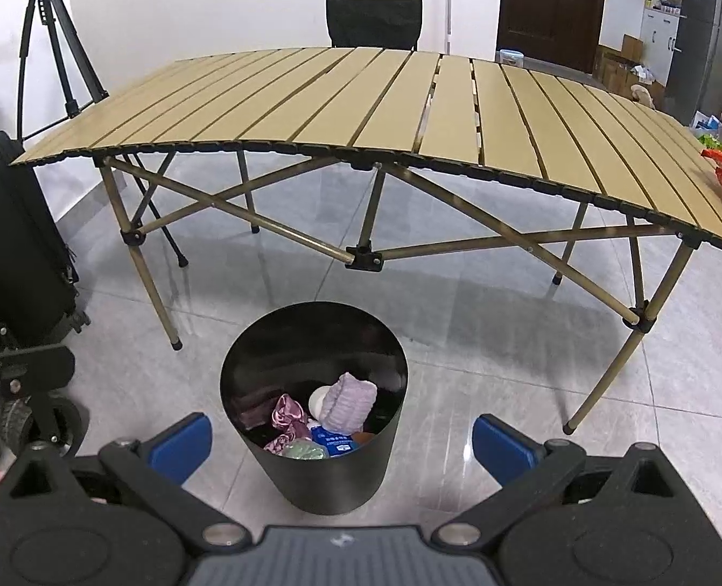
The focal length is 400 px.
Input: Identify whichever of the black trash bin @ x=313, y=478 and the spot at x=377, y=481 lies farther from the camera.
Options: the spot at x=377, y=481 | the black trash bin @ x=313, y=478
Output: the spot at x=377, y=481
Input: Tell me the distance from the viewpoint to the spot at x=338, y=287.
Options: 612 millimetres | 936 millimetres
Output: 936 millimetres
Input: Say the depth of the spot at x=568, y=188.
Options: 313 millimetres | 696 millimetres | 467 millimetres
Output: 313 millimetres
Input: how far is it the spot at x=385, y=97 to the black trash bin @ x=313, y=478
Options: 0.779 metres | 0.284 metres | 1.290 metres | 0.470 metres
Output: 0.470 metres
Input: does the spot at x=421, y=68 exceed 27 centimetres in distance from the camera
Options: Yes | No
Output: Yes
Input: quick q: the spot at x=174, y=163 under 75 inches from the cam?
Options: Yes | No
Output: Yes
